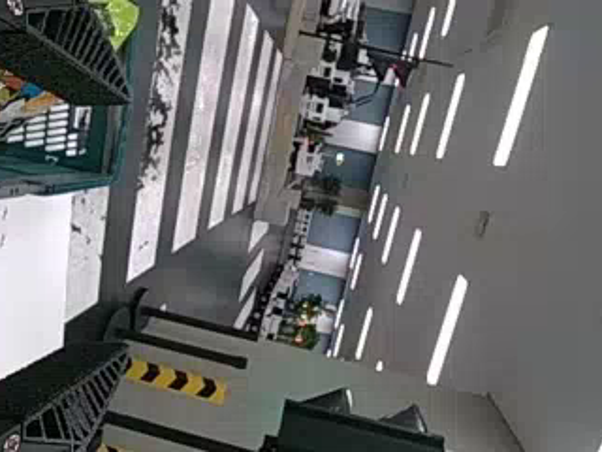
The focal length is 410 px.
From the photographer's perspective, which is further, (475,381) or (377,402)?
(475,381)

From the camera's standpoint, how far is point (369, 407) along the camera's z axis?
2.70 metres

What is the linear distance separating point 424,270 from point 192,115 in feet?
12.97

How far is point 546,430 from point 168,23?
3.27m

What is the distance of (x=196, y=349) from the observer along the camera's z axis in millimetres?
2486

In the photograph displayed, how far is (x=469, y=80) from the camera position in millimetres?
5748

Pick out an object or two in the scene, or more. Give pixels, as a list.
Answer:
- crate (27, 174)

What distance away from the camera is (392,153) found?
1120.3 centimetres

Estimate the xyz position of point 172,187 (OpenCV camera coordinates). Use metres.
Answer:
(-0.961, -0.288, 2.999)

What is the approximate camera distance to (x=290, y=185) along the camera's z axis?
31.031 ft

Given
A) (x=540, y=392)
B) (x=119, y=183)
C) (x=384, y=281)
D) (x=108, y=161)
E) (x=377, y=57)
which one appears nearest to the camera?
(x=108, y=161)

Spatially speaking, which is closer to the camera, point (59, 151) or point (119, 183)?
point (59, 151)

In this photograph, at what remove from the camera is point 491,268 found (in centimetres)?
365.7

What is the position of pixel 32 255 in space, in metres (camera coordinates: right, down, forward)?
(-0.395, 0.043, 0.581)

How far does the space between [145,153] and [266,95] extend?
3.38m

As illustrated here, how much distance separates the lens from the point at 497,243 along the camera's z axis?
3.67 metres

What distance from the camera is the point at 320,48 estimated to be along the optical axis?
21.096 feet

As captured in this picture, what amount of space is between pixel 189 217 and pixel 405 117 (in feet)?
26.77
